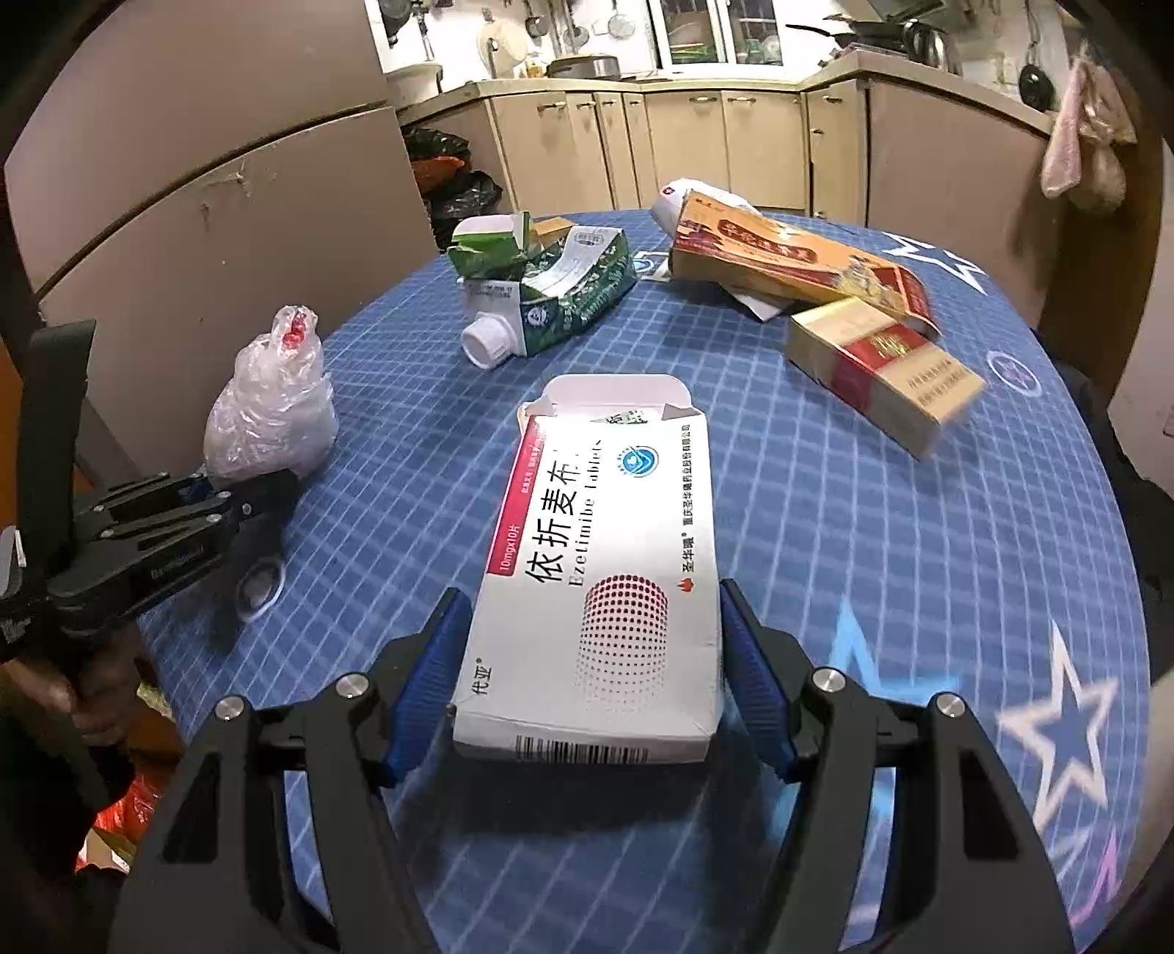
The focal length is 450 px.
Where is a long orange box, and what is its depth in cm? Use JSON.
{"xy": [793, 257], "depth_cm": 21.4}
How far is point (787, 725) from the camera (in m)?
0.066
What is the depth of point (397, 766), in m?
0.062
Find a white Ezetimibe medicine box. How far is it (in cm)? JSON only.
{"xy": [608, 557], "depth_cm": 11.7}
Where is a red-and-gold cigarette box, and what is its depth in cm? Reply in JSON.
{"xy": [880, 366], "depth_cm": 15.4}
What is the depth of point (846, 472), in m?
0.151
